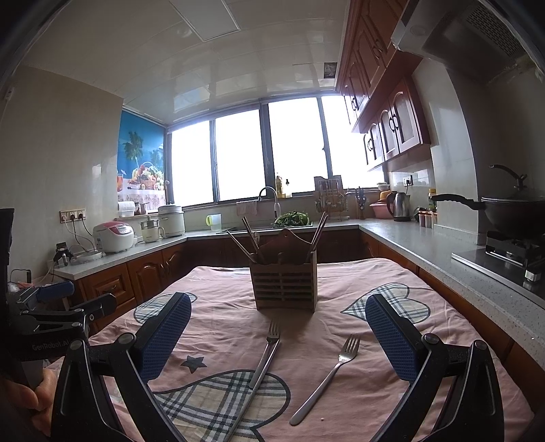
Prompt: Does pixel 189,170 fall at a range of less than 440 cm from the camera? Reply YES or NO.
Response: YES.

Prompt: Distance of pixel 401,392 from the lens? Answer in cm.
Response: 16.9 cm.

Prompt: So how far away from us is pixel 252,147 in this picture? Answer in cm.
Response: 227.2 cm.

